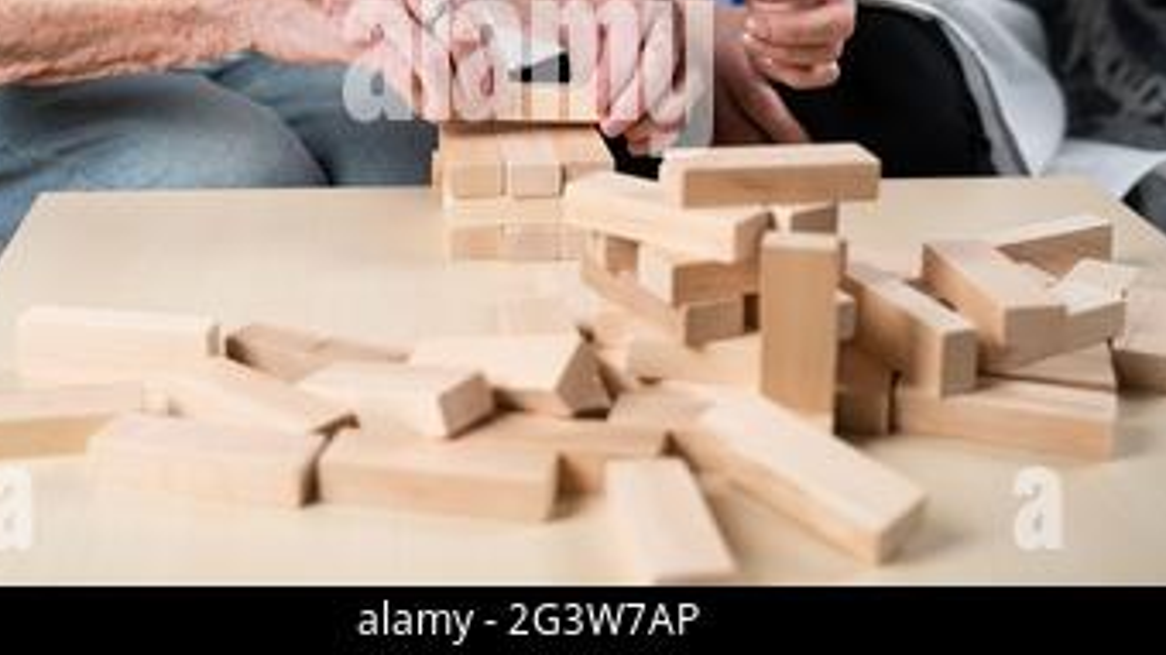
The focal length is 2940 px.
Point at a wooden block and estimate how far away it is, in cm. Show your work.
Location: (807, 474)
Edge pixels: (701, 420), (910, 533)
Span in the image = sqrt((910 - 701)**2 + (533 - 420)**2) = 238 px
True span ~ 6.0 cm
Depth = focal length * true span / span in the image = 2940 * 6.0 / 238 = 74.1 cm
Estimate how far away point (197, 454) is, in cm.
74.8
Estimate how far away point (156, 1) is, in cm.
96.1
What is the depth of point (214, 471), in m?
0.75
